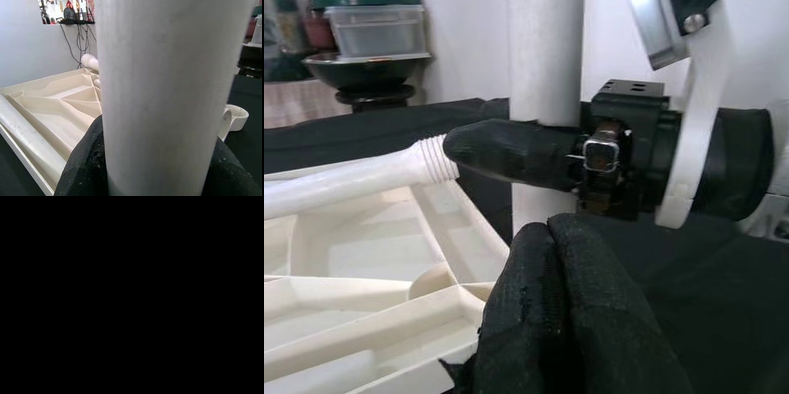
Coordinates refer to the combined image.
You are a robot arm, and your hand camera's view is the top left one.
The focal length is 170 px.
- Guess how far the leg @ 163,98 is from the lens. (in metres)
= 0.050
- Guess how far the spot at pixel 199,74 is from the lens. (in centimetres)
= 4.7
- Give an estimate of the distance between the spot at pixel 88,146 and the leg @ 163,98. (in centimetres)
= 3.4
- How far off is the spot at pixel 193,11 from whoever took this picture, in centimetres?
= 4.1
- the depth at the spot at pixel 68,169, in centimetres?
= 5.7
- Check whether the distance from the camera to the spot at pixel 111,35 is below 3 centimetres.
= No.
